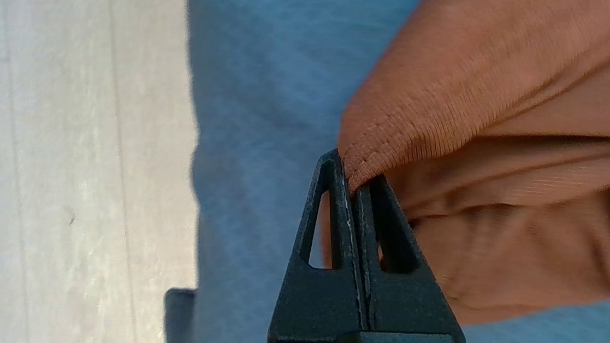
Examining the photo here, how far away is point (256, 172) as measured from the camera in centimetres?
17.5

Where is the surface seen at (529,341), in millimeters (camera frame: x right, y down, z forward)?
(107, 81, 163)

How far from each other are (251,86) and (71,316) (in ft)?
3.188

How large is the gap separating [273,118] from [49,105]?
99.0 centimetres

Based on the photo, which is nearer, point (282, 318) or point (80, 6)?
point (282, 318)

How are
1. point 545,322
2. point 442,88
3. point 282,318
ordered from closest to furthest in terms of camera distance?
point 282,318 → point 442,88 → point 545,322

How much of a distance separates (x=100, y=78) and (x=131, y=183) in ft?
0.930

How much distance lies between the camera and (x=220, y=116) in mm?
190

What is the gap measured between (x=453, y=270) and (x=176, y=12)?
977mm

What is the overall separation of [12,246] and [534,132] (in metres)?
1.119

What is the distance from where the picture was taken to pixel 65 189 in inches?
35.38

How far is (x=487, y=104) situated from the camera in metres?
0.123

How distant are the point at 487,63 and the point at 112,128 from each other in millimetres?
966

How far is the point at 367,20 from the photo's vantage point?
172 millimetres

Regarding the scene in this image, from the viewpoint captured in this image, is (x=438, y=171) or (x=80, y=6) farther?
(x=80, y=6)

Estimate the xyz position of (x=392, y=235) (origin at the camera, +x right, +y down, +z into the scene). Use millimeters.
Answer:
(23, 17, 91)

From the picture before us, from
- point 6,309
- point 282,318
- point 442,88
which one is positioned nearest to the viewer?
point 282,318

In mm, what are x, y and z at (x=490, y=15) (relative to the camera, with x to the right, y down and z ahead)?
(67, -56, 125)

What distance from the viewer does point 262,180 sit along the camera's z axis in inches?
6.80

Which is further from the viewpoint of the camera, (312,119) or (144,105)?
(144,105)

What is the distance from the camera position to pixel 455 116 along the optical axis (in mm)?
116

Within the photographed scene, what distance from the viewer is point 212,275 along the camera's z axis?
0.193m

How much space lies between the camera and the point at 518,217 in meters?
0.152
